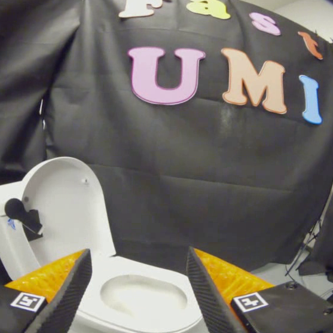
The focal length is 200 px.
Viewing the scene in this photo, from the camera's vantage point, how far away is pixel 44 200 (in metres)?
0.408

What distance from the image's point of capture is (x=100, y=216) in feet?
2.004

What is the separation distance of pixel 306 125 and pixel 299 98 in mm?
157

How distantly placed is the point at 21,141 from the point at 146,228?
68.4 centimetres

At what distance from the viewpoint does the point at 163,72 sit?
734 millimetres

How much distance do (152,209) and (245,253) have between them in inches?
23.15

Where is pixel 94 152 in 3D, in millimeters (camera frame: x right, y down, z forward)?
(-304, -70, 795)

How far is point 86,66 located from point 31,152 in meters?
0.507

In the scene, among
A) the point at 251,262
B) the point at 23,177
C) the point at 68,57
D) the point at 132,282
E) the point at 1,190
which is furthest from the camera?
the point at 251,262

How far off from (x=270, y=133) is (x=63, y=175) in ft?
2.740

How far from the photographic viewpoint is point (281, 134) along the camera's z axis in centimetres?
78.8

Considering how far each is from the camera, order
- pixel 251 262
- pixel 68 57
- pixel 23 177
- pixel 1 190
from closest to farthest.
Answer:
pixel 1 190, pixel 23 177, pixel 68 57, pixel 251 262

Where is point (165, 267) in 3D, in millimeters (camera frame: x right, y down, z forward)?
(6, 584, 878)

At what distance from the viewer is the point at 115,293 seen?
48.8cm

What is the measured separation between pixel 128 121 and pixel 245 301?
79.8 centimetres

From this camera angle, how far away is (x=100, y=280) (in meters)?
0.474

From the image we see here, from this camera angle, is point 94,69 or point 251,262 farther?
point 251,262

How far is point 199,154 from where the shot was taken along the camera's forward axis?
0.793m

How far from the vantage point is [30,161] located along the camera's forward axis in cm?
64.2

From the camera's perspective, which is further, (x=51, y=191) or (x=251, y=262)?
(x=251, y=262)

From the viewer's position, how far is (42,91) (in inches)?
25.81

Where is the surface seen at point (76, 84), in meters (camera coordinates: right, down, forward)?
(-0.394, -0.435, 0.747)

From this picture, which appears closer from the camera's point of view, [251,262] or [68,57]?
[68,57]
